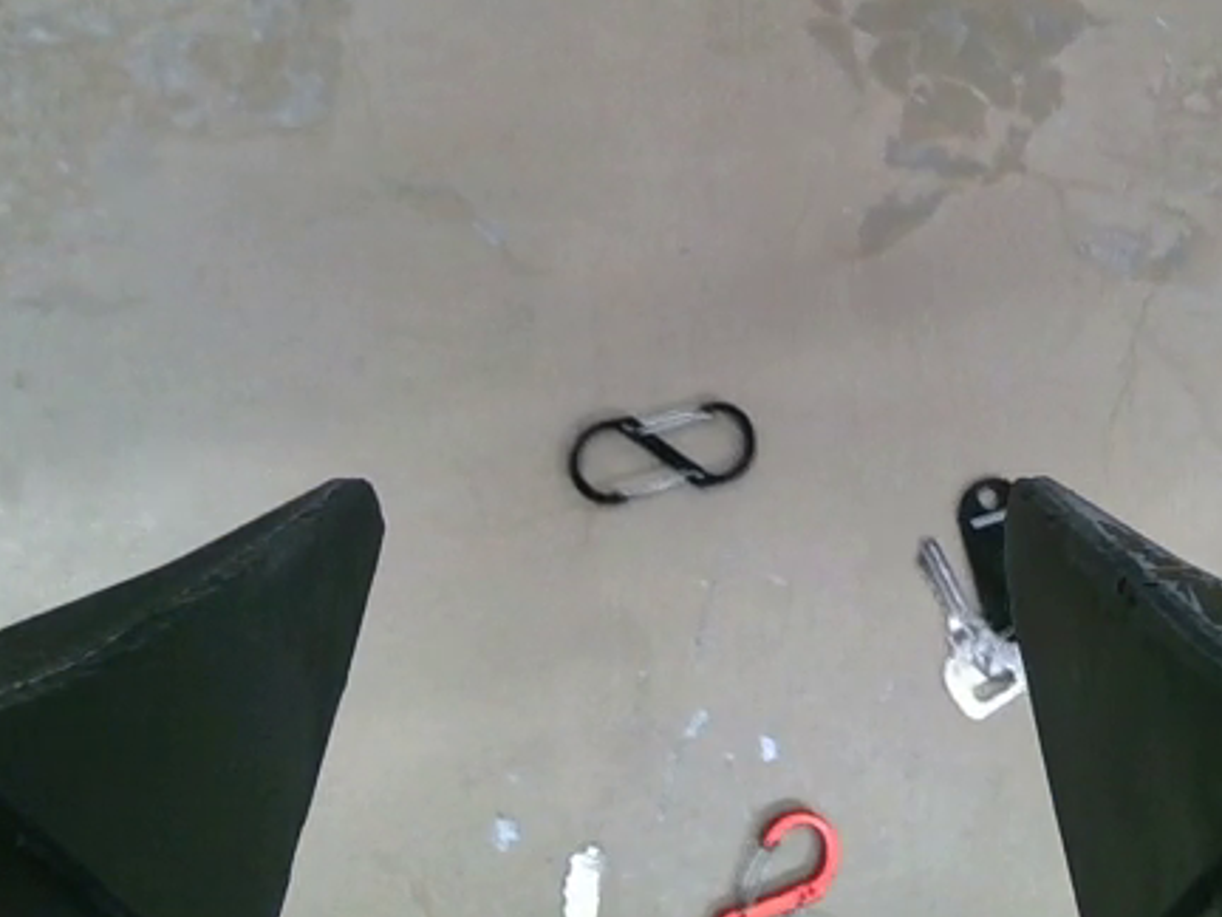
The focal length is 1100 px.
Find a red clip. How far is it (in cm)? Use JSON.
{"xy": [782, 904], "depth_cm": 29.1}
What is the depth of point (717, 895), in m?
0.289
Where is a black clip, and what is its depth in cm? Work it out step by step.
Position in the image: (643, 428)
Opposite edges: (568, 469), (755, 435)
Size in pixels = √((755 − 568)² + (469 − 435)²) = 190 px
True size ≈ 5.2 cm
Distance from the camera = focal length × true size / size in pixels = 1100 × 5.2 / 190 = 30.1 cm
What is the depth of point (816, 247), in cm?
31.8
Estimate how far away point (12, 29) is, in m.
0.258
